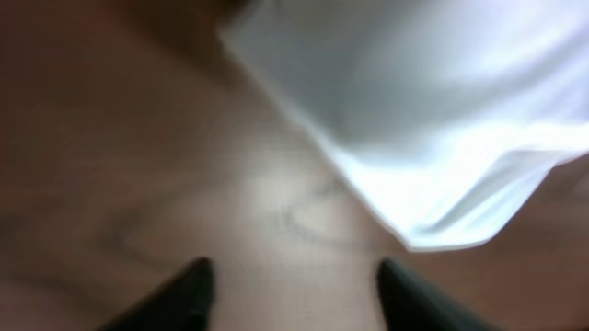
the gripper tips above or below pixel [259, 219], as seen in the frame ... Below
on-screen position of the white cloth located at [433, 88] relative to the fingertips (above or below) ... Above
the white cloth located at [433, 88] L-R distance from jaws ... Right 80 millimetres
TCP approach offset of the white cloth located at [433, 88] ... 105 millimetres
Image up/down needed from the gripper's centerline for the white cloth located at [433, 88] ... Up
